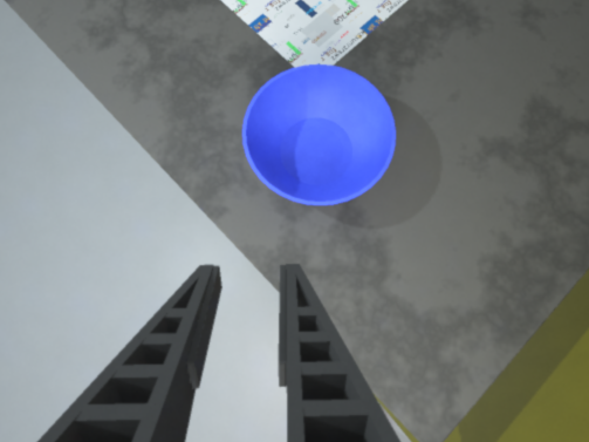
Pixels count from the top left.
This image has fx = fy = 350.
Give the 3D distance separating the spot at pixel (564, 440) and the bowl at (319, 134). Roughly 12.6 in
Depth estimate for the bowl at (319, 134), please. Roughly 13.2 in
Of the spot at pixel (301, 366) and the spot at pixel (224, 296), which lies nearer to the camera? The spot at pixel (301, 366)
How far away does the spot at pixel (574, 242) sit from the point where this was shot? Roughly 12.4 in
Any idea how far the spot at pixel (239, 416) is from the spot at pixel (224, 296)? Roughly 14.1 in
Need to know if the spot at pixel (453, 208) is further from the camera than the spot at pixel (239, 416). No
